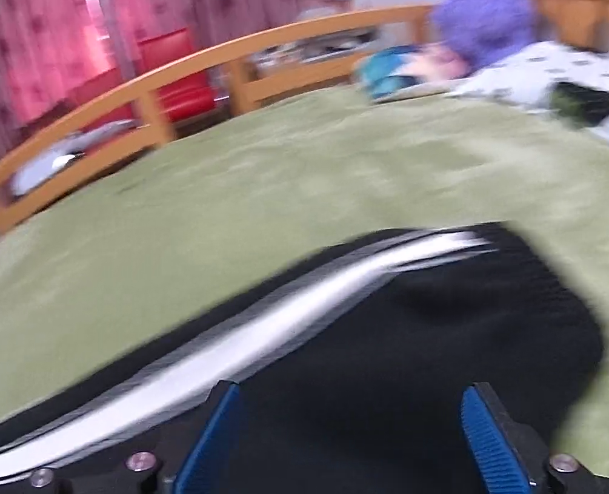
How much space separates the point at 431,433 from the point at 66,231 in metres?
0.909

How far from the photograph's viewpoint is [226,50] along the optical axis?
989mm

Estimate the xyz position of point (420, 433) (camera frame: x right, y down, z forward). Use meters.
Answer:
(0.064, 0.106, 0.187)

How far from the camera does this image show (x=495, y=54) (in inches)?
35.77

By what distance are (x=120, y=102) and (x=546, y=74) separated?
1129mm

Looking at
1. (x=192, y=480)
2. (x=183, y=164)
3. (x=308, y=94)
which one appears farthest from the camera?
(x=308, y=94)

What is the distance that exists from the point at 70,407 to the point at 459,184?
1.696 feet

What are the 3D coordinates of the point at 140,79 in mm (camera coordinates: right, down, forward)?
(-487, -496, 945)

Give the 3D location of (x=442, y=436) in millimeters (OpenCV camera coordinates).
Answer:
(76, 106, 180)

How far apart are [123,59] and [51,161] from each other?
0.762m

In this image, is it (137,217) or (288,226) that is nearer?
(288,226)

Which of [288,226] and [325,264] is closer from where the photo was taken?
[325,264]

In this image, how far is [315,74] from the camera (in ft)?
3.663

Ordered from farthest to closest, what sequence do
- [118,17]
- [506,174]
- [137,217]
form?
[118,17], [137,217], [506,174]

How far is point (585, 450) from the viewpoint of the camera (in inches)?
6.16

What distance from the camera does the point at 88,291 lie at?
1.673ft

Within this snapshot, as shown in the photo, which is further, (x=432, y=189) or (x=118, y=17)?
(x=118, y=17)

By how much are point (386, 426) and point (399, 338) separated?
0.200 ft

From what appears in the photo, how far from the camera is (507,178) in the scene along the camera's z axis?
1.461 feet

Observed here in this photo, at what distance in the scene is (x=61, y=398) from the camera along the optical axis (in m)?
0.284

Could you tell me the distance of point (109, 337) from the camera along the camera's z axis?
0.395 m

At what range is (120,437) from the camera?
0.831 feet

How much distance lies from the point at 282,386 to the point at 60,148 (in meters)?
2.156
